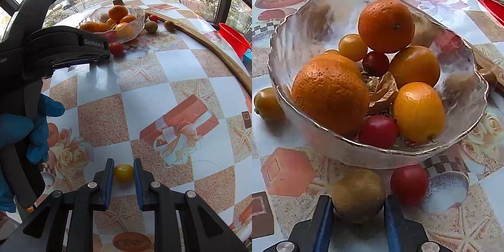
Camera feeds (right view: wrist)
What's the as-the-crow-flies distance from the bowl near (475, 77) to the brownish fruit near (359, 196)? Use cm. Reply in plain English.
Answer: The bowl near (475, 77) and the brownish fruit near (359, 196) sit about 10.3 cm from each other.
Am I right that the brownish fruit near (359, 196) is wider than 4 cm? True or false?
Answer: false
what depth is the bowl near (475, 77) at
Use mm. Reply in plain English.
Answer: The bowl near (475, 77) sits 137 mm from the camera.
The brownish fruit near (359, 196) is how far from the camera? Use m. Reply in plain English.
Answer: The depth of the brownish fruit near (359, 196) is 0.111 m.
